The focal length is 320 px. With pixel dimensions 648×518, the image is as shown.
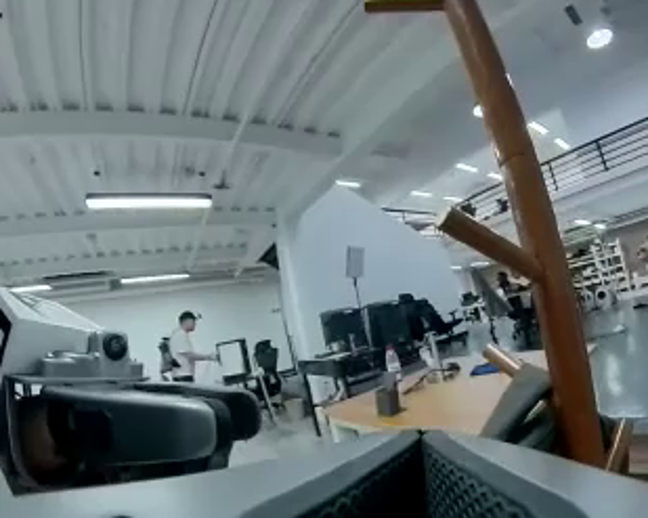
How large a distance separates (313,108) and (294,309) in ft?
8.33

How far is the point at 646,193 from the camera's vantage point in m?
4.66

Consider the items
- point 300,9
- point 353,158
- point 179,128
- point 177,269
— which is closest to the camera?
point 300,9

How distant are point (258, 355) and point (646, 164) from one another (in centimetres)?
776.2

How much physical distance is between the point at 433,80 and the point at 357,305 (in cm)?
339.2

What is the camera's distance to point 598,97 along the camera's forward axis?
4.55m

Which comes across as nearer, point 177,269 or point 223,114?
point 223,114

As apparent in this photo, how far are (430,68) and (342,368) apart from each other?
2.60 metres

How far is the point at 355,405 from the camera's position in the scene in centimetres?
141.5

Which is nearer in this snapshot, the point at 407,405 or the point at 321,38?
the point at 407,405

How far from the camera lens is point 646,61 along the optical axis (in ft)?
11.56

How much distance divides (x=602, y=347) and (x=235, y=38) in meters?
4.00

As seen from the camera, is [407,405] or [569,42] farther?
[569,42]

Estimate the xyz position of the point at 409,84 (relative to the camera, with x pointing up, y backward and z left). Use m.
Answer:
(1.292, -2.136, -0.559)

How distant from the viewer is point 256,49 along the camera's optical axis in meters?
1.94

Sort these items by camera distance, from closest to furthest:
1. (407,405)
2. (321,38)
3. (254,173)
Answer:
(407,405) < (321,38) < (254,173)

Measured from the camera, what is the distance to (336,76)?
89.44 inches

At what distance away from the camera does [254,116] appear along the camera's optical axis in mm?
2655

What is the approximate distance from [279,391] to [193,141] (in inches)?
145.64

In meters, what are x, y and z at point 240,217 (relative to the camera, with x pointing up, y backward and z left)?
(0.563, -4.472, 1.140)

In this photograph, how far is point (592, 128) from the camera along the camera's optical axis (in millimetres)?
4820

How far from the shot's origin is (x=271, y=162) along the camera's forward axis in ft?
11.24

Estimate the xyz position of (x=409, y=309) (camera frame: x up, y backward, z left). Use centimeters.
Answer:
(-86.0, -522.4, -143.3)
